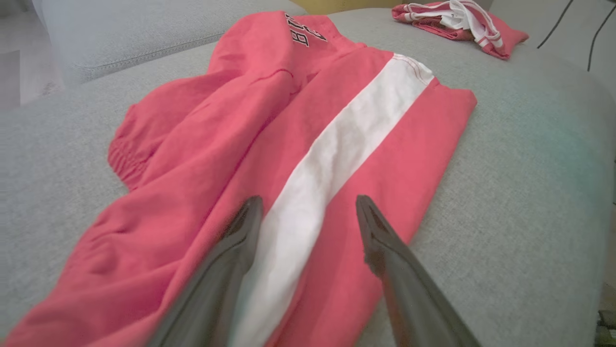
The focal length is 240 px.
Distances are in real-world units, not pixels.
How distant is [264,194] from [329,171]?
0.040 m

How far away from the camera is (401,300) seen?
6.5 centimetres

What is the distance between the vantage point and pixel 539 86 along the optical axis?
26.5 centimetres

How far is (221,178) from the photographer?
10.0 centimetres

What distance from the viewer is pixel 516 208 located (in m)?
0.150

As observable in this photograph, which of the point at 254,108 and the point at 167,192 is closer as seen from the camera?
the point at 167,192

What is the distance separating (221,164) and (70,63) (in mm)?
523

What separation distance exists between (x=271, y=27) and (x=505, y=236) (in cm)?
23.2

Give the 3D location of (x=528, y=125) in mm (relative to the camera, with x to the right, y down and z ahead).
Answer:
(206, -55, 210)

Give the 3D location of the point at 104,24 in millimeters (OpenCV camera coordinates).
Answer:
(-403, -316, 440)

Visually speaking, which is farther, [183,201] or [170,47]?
[170,47]

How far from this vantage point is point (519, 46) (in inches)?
14.06

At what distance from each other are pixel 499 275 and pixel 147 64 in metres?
0.366

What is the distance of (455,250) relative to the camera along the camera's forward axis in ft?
0.419

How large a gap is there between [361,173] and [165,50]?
0.470m

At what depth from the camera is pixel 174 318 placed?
0.055 metres

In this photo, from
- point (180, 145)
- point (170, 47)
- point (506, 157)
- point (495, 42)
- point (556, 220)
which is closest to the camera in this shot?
point (180, 145)

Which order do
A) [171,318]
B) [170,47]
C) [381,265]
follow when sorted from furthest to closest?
[170,47] → [381,265] → [171,318]

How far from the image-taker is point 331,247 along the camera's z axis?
4.50 inches

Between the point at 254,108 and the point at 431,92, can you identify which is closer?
the point at 254,108

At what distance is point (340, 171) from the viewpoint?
0.455 feet

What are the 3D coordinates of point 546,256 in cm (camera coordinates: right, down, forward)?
(14.5, 4.4, 13.5)

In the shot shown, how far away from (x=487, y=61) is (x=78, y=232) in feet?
1.408
